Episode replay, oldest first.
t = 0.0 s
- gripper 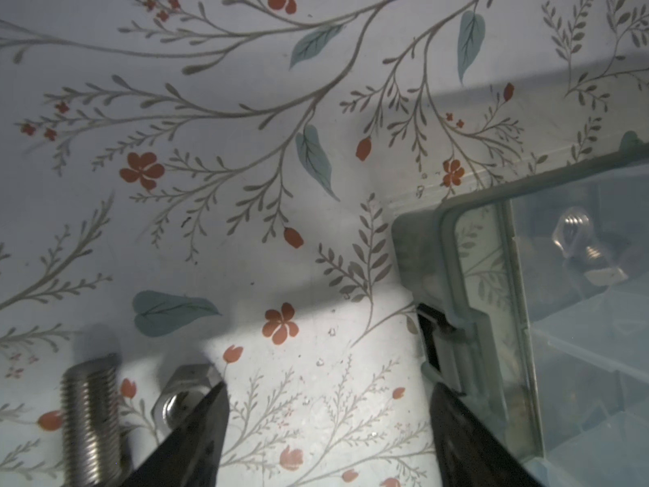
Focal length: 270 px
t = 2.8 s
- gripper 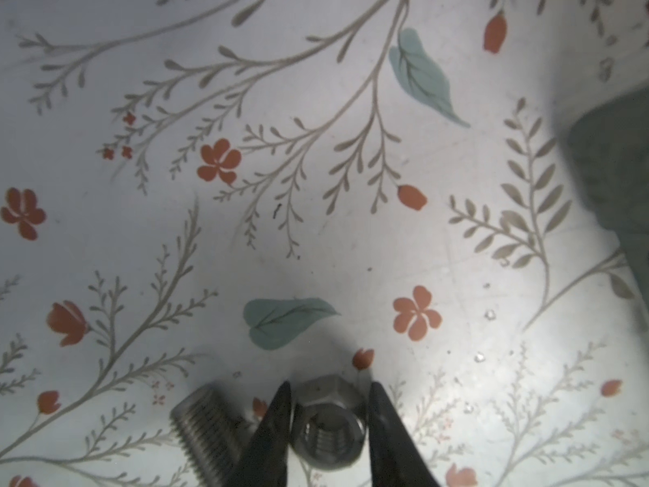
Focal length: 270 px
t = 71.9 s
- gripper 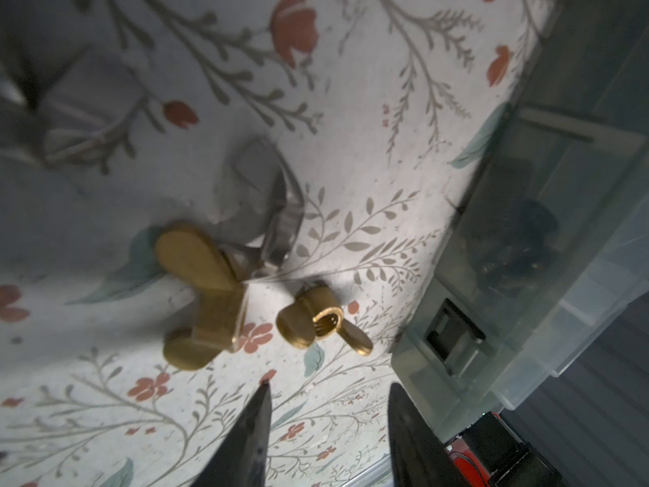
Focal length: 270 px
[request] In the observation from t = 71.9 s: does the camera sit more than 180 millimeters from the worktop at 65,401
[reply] Nope
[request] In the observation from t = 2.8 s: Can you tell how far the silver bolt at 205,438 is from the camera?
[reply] 89 millimeters
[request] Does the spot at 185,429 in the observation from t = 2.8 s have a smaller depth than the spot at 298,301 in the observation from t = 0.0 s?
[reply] Yep
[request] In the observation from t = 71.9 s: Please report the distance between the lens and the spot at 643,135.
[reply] 75 millimeters
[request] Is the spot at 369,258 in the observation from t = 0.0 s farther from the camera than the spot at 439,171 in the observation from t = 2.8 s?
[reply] Yep
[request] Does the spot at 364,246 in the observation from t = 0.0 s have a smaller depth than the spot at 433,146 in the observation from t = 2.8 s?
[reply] Nope
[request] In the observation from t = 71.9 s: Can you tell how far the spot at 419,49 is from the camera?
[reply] 78 millimeters
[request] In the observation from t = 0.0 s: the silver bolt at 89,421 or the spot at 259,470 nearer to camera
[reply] The silver bolt at 89,421
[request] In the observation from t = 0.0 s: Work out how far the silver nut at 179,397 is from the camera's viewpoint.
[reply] 111 millimeters
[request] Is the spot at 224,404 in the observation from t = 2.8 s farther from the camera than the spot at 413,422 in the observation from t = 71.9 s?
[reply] Yep
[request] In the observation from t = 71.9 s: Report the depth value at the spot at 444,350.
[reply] 136 millimeters
